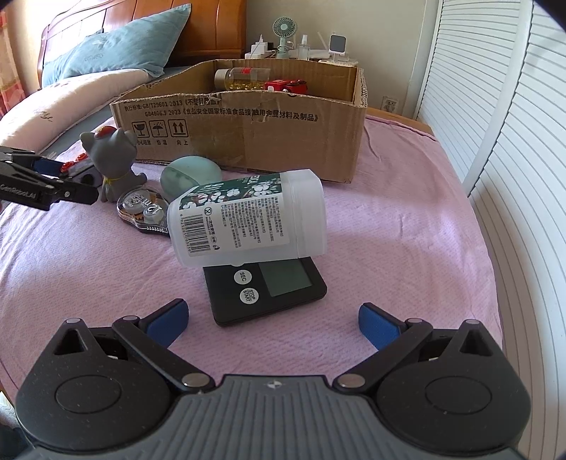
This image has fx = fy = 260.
Where in the image can you see the pale green oval case? If something is missing from the image, reply "can't see it".
=> (191, 173)
Point to the pink cloth, then give the depth in mm. If something is missing from the image, reply "can't see it".
=> (389, 247), 184 mm
Give the pixel coordinates of a green flowered label. If something is missing from the image, reply "can't see it".
=> (247, 219)
Between the surface at (436, 96) and the open brown cardboard box located at (247, 141), which is further from where the shot was taken? If something is missing from the image, reply "can't see it".
=> the surface at (436, 96)
